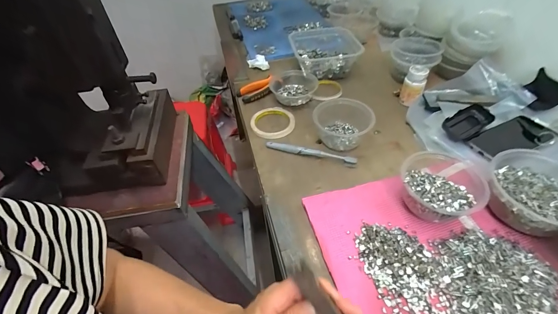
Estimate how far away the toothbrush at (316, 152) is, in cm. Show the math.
Edges: (265, 144), (357, 162)
Real size across the view ≈ 18.3 cm
Size in the image = sqrt((357 - 265)^2 + (162 - 144)^2) = 94 px
Focal length ≈ 280 px
Depth = focal length * real size / size in the image = 280 * 18.3 / 94 = 54.5 cm
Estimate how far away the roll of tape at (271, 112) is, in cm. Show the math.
Edges: (250, 123), (295, 123)
Real size across the view ≈ 10.1 cm
Size in the image = 295 - 250 = 45 px
Depth = focal length * real size / size in the image = 280 * 10.1 / 45 = 62.8 cm
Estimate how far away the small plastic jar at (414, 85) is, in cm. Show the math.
Edges: (421, 65), (406, 106)
Real size across the view ≈ 9.8 cm
Size in the image = sqrt((421 - 406)^2 + (106 - 65)^2) = 44 px
Depth = focal length * real size / size in the image = 280 * 9.8 / 44 = 62.4 cm
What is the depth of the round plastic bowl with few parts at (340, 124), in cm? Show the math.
Edges: (312, 119), (375, 119)
Real size across the view ≈ 12.8 cm
Size in the image = 375 - 312 = 63 px
Depth = focal length * real size / size in the image = 280 * 12.8 / 63 = 56.9 cm
